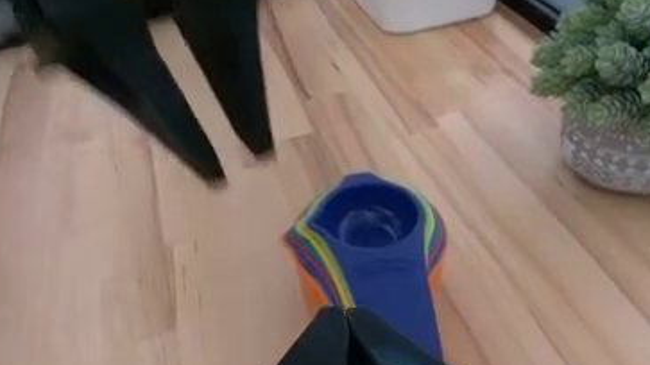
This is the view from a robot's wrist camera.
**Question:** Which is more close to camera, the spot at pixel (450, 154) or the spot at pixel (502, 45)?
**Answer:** spot at pixel (450, 154)

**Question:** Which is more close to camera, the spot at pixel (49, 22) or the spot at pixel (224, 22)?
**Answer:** spot at pixel (49, 22)

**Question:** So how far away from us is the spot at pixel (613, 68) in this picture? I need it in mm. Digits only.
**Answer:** 334

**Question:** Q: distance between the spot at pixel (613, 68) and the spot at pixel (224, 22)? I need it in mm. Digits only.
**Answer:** 230

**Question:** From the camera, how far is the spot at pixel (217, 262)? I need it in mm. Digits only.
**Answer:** 383

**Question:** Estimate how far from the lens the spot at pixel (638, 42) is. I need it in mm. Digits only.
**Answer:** 344

